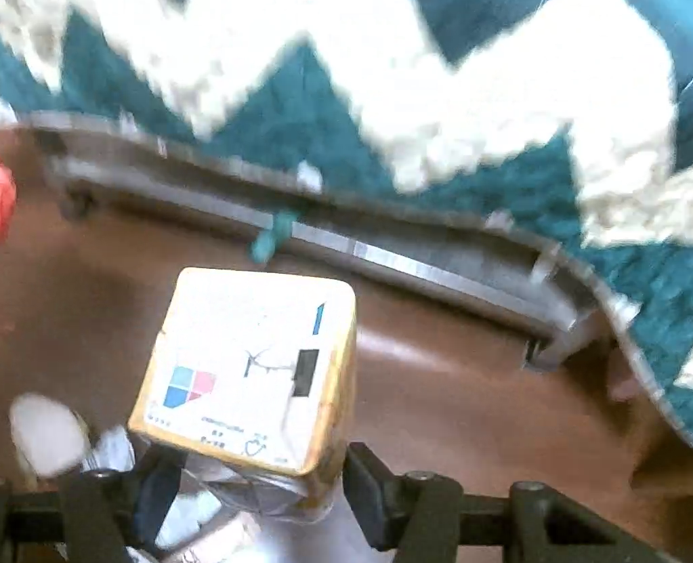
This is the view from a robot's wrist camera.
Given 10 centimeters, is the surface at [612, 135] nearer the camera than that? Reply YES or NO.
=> NO
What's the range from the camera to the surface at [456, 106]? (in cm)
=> 25.2 centimeters
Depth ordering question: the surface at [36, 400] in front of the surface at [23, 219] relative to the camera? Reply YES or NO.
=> YES
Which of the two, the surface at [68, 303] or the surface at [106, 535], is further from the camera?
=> The surface at [68, 303]
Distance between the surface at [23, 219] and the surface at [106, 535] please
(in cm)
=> 59.9 centimeters
